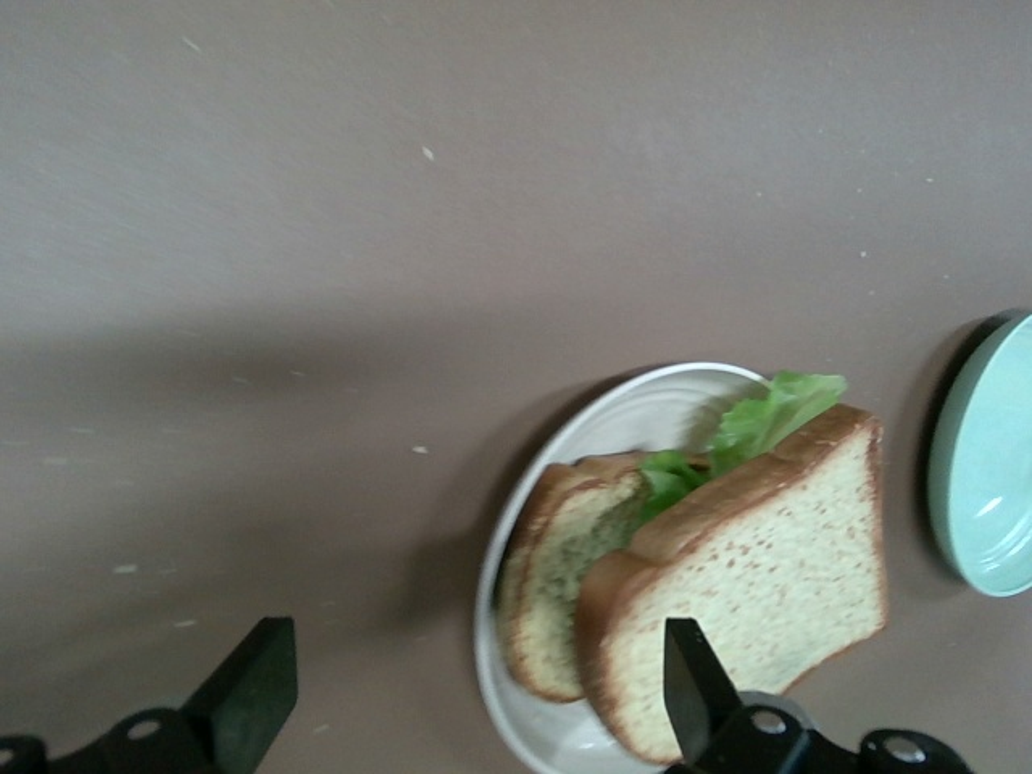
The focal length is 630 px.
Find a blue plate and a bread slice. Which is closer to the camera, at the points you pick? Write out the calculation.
Blue plate: pixel (979, 460), depth ≈ 42.9 cm
Bread slice: pixel (768, 555), depth ≈ 24.1 cm
Depths: 24.1 < 42.9
Closer: bread slice
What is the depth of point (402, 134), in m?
0.222
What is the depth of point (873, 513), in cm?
26.6
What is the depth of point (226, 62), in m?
0.194
